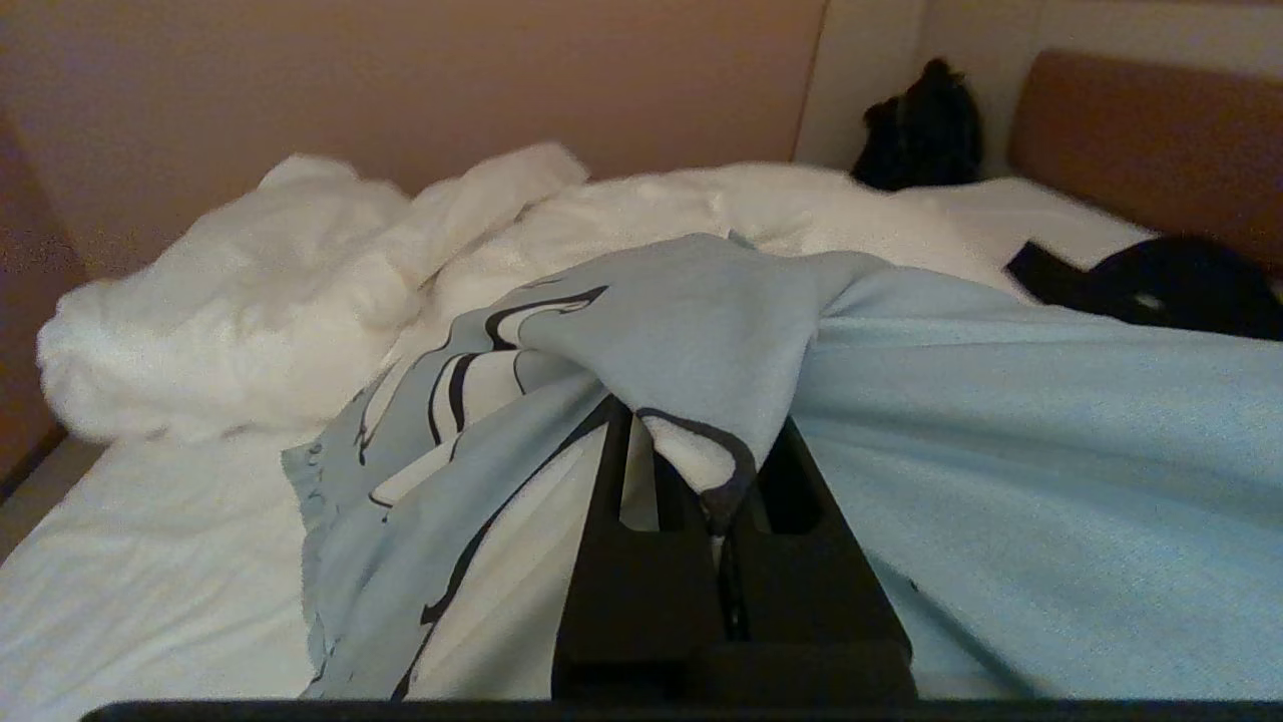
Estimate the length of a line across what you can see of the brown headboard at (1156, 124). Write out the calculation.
Physical size ~ 31.7 cm
Edge pixels: (1143, 225), (1164, 67)
Size in pixels = sqrt((1164 - 1143)**2 + (225 - 67)**2) = 159 px
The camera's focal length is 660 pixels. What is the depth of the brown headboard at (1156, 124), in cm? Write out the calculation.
Distance = focal length * physical size / size in pixels = 660 * 31.7 / 159 = 131.6 cm
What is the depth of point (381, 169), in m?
1.944
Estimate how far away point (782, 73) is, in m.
2.086
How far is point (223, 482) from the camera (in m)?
0.911
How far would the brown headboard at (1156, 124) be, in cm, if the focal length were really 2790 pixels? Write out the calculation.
Distance = focal length * physical size / size in pixels = 2790 * 31.7 / 159 = 556.2 cm
